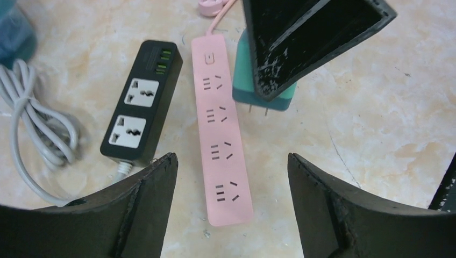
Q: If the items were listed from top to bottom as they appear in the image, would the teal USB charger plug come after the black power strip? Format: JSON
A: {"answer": "no"}
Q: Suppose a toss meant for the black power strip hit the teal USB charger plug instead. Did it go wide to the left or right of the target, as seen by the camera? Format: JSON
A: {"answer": "right"}
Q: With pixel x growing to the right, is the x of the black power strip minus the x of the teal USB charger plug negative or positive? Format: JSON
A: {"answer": "negative"}
